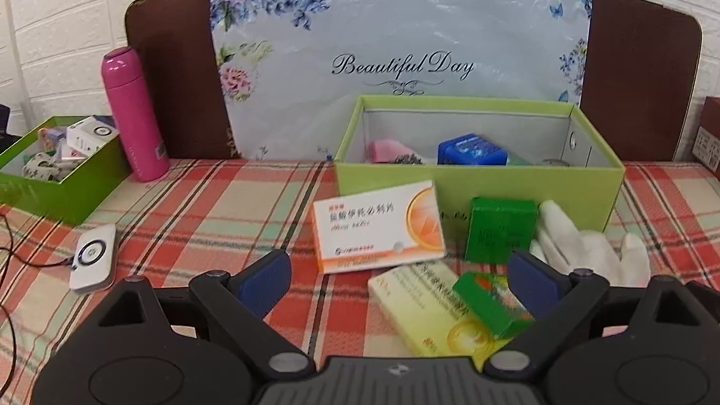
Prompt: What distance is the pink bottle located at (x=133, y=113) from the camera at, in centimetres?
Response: ~41.7 cm.

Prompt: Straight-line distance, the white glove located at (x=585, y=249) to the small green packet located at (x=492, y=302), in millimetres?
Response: ~123 mm.

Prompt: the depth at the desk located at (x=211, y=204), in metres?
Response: ~0.413 m.

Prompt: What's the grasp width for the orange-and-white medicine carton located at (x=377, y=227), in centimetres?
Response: ~6.6 cm.

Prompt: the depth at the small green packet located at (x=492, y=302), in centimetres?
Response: ~24.6 cm.

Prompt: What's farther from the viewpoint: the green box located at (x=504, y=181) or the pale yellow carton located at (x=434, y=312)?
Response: The green box.

